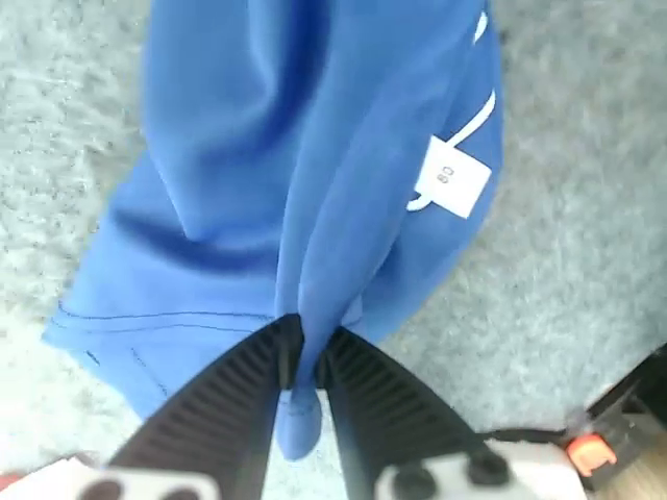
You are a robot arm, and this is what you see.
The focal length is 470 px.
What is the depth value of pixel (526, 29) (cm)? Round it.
17
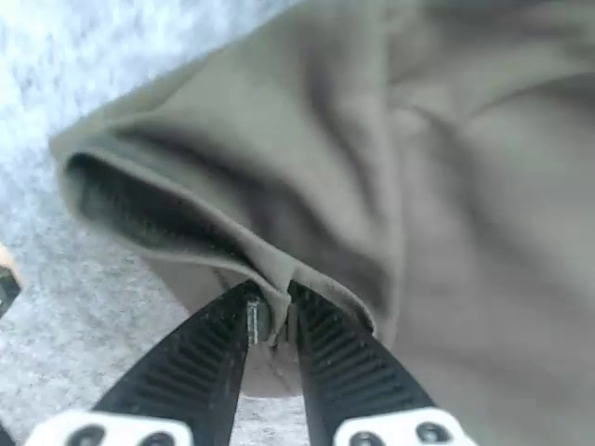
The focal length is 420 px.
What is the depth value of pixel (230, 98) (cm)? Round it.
10
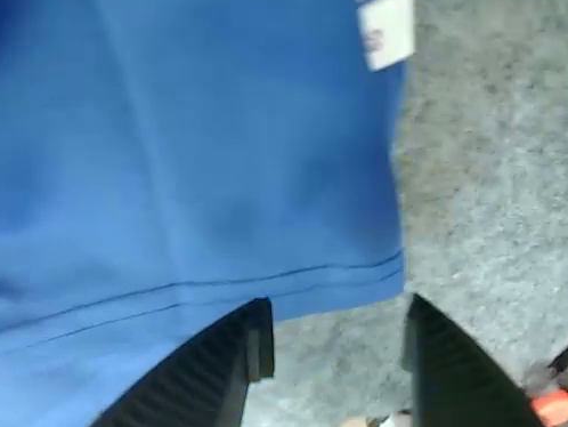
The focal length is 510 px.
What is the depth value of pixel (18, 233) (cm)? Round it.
15
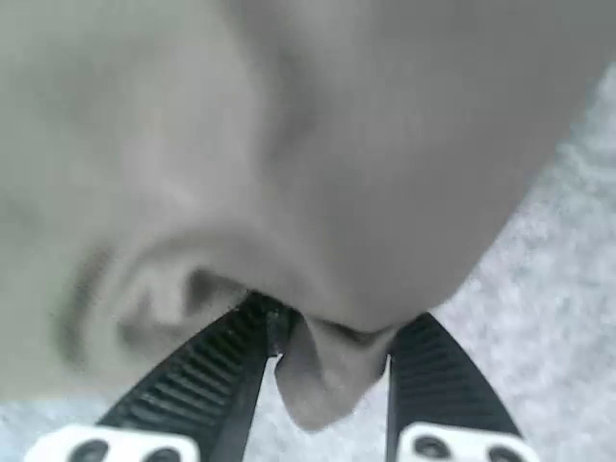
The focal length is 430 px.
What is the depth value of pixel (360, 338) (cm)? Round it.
11
